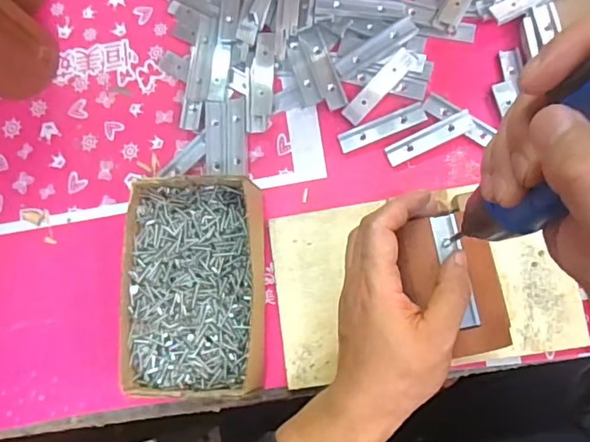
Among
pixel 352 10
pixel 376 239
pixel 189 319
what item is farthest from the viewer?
pixel 352 10

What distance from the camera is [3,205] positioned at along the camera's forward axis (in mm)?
528

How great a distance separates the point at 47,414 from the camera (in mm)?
481

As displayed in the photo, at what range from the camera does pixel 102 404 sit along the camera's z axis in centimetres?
47.2

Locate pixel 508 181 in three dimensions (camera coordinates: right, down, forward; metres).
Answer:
(0.093, -0.017, 0.227)

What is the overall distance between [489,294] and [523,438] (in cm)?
18.9

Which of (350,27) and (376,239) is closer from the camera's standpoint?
(376,239)

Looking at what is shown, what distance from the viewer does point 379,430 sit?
33.9 cm

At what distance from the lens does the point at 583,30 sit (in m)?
0.185

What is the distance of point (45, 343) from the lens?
19.56 inches

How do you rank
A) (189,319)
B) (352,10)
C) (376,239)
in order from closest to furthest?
1. (376,239)
2. (189,319)
3. (352,10)

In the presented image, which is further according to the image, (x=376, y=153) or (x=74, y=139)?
(x=74, y=139)

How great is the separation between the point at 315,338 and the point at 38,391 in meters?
0.250

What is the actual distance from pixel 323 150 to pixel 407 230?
0.450ft

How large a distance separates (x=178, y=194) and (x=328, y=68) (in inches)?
6.88

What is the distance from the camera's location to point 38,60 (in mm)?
520

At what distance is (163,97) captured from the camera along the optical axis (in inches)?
20.46

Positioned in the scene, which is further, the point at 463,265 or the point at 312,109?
the point at 312,109

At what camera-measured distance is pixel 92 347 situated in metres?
0.484

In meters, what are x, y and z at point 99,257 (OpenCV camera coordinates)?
(-0.175, 0.033, 0.501)

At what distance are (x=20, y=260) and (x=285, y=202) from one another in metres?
0.251

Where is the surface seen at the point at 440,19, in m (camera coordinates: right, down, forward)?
(0.129, -0.178, 0.468)

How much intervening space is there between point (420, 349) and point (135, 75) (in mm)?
373
